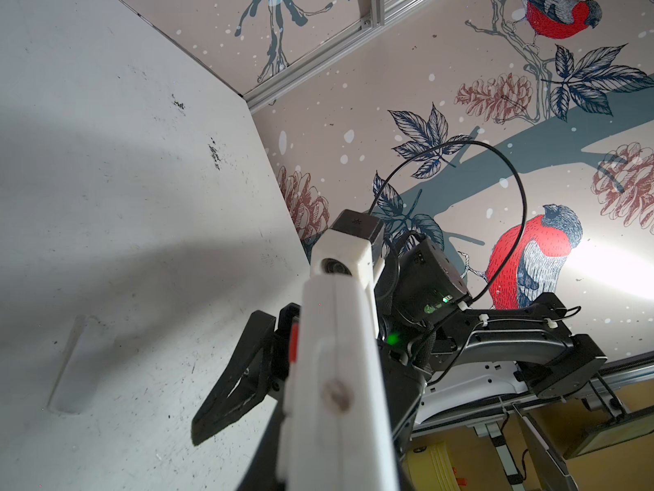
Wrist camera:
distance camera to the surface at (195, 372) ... 0.299 m
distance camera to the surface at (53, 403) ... 0.185 m
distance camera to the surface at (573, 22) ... 0.637 m
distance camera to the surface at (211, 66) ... 0.662 m
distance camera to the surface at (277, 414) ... 0.069 m
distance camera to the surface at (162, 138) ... 0.388 m
